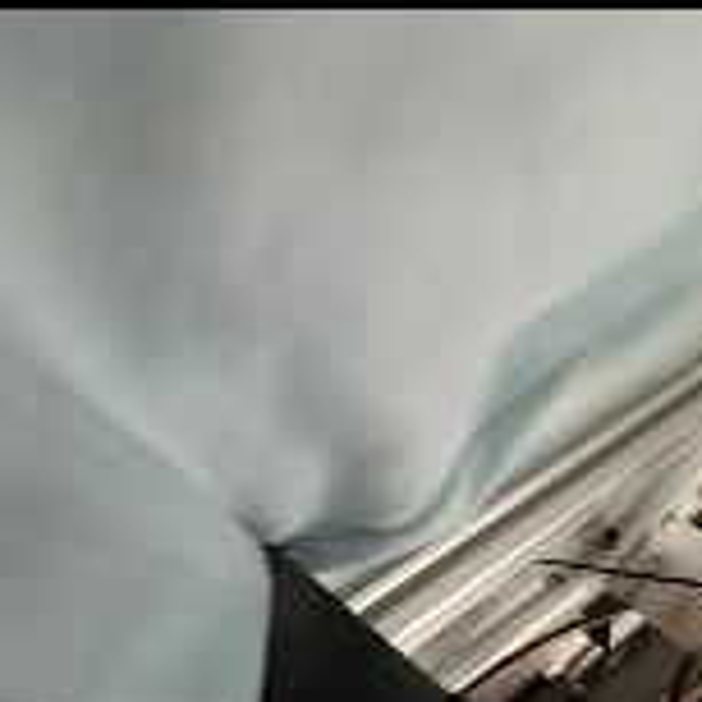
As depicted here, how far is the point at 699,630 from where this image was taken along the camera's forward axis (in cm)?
37.1

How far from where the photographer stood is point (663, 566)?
1.216ft

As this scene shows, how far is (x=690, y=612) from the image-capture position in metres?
0.370

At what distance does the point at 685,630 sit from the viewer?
374 mm

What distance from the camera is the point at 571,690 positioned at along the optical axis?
20.02 inches
